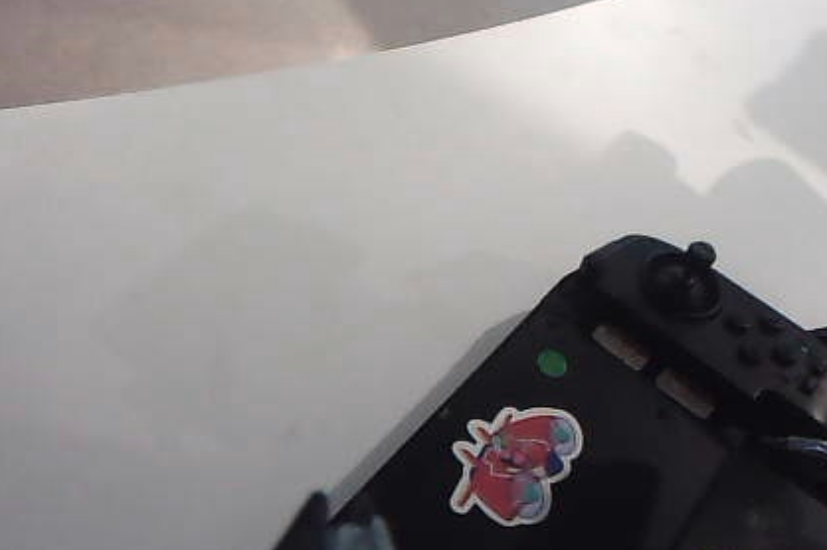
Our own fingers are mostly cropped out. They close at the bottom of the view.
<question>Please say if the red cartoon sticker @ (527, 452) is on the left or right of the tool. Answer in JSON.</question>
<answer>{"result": "right"}</answer>
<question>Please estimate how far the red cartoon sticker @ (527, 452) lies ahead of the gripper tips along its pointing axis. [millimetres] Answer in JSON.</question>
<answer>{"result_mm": 137}</answer>
